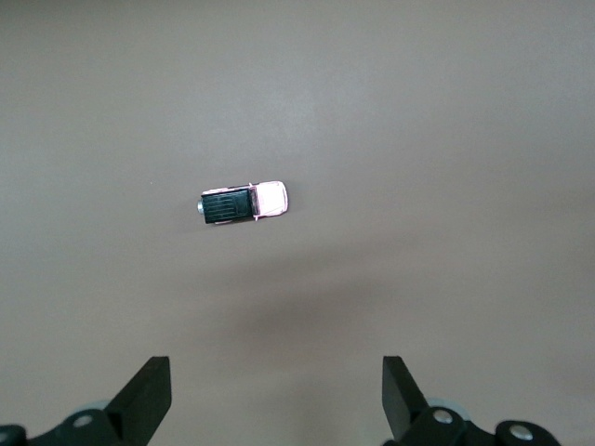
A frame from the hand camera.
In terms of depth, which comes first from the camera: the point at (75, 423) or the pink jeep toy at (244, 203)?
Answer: the point at (75, 423)
